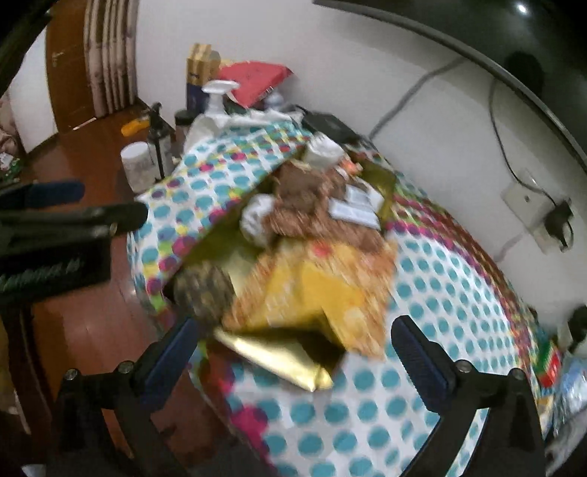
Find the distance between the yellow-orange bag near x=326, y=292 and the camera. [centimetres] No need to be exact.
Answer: I'd estimate 17 centimetres.
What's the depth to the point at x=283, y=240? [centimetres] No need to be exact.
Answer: 24 centimetres, roughly.
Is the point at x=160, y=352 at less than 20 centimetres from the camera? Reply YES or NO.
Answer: YES.
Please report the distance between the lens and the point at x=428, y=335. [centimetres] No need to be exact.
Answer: The point at x=428, y=335 sits about 24 centimetres away.
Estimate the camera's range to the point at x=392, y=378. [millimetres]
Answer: Maybe 199 millimetres.
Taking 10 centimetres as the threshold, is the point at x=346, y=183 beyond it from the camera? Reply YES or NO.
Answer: YES.
